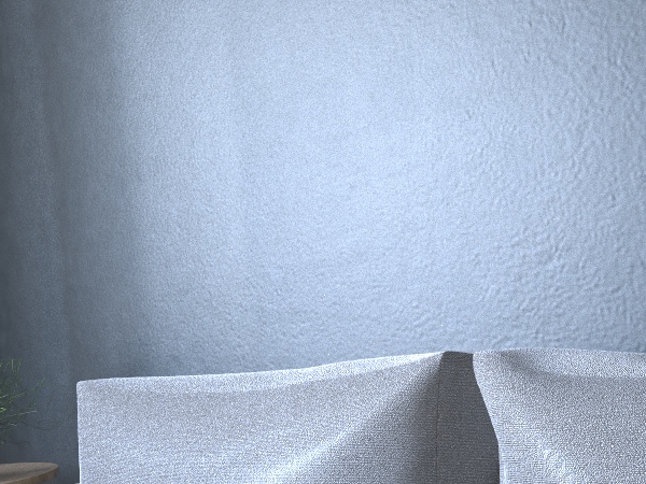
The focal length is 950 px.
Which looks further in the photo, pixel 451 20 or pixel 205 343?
pixel 205 343

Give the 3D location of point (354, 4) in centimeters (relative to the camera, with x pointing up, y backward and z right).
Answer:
(40, -165, 6)

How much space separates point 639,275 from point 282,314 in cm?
72

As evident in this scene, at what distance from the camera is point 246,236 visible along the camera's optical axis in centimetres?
186

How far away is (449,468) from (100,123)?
1.39m

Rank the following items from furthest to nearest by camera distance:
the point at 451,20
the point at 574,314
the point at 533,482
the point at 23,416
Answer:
the point at 23,416, the point at 451,20, the point at 574,314, the point at 533,482

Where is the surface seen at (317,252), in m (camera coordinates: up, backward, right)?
(-0.02, -1.72, -0.01)

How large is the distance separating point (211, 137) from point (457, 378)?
0.96 m

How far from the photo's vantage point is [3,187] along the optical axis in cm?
256

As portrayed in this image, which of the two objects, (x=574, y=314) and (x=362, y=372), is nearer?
(x=362, y=372)

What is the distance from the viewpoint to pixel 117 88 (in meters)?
2.17

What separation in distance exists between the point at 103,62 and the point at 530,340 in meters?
1.27

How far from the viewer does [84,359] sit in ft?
7.50

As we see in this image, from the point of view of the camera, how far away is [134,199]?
2.13 m

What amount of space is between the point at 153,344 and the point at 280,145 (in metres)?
0.58

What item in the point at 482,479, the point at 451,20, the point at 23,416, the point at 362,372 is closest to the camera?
the point at 482,479

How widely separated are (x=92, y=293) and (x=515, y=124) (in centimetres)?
121

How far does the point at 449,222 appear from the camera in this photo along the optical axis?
150 cm

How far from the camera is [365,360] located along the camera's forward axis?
130cm

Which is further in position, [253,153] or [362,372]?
[253,153]

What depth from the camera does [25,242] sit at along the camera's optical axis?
248cm

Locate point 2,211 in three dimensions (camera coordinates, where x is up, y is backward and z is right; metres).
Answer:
(0.08, -2.57, -0.84)

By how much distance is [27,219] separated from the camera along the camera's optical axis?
2473mm
